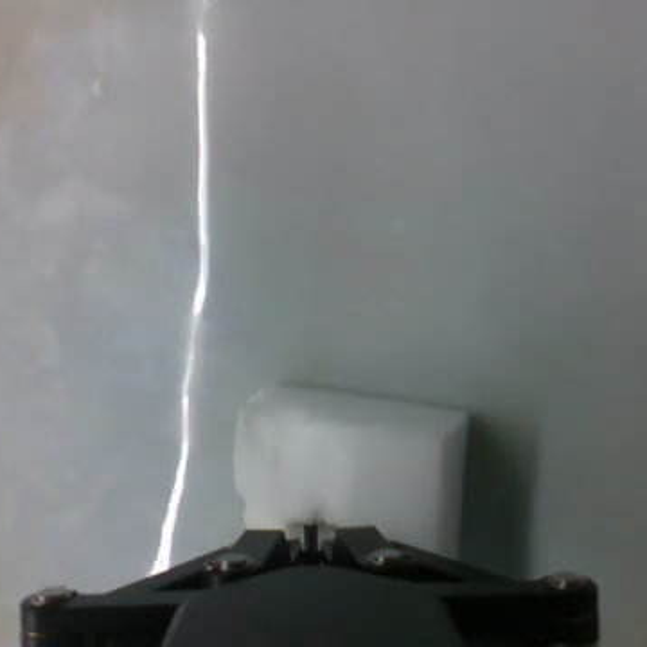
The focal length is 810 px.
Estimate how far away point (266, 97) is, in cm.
26.1
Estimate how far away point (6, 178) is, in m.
0.302
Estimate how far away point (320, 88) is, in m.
0.254
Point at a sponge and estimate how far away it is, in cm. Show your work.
Position in the image: (347, 459)
Edge pixels: (236, 452), (460, 484)
Apparent span = sqrt((460 - 236)^2 + (484 - 452)^2) = 226 px
Physical span: about 7.1 cm
Distance from the camera = focal length * physical span / apparent span = 810 * 7.1 / 226 = 25.4 cm
